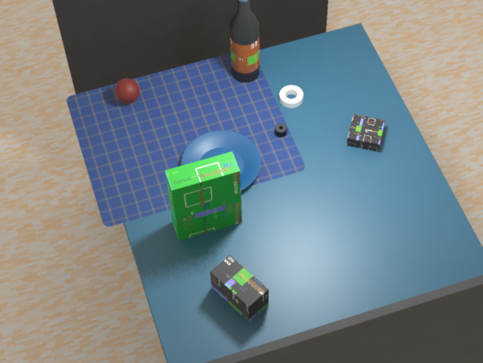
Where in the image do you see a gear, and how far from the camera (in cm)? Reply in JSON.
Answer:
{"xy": [281, 130], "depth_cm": 258.4}

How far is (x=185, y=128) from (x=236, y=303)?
1.802 feet

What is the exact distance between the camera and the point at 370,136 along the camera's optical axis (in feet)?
8.379

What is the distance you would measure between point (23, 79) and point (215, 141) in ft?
4.586

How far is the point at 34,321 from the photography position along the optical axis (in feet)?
10.401

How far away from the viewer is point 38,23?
12.767ft

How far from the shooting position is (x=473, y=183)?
342.7 centimetres

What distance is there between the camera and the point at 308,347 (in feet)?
6.956

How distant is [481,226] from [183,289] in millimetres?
1355

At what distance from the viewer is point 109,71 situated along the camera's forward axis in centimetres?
303.5

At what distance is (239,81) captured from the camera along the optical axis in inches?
106.52

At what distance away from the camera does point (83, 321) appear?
3.166 meters

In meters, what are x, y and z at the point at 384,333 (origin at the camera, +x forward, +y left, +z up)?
(2.192, -0.313, -0.331)

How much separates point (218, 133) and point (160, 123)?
0.163 meters

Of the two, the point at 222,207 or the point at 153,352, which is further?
the point at 153,352

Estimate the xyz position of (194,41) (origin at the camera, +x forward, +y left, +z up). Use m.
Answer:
(3.049, 0.144, 0.426)

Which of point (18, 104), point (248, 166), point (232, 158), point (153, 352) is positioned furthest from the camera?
point (18, 104)

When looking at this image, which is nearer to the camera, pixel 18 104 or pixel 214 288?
pixel 214 288
